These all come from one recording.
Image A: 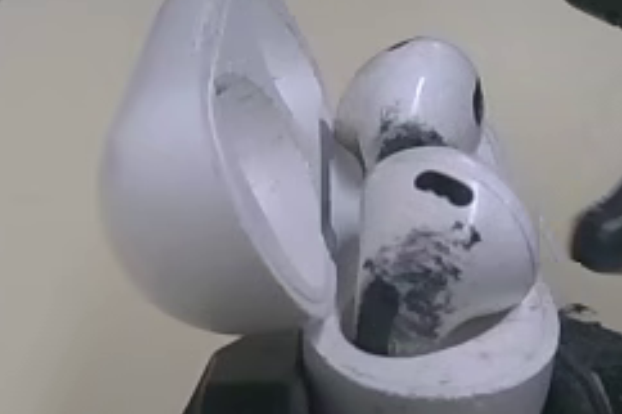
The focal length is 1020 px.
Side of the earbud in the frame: right.
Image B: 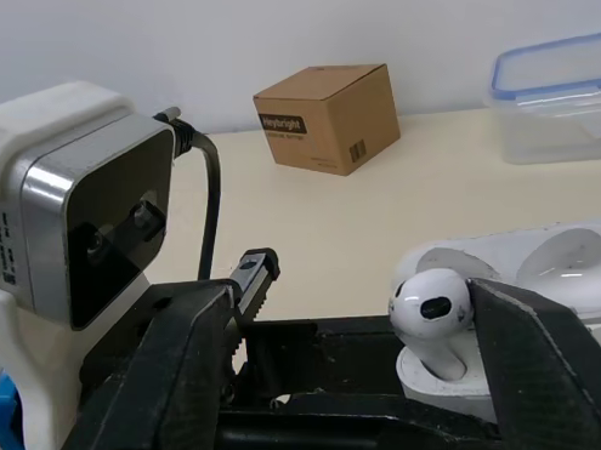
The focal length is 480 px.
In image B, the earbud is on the right.
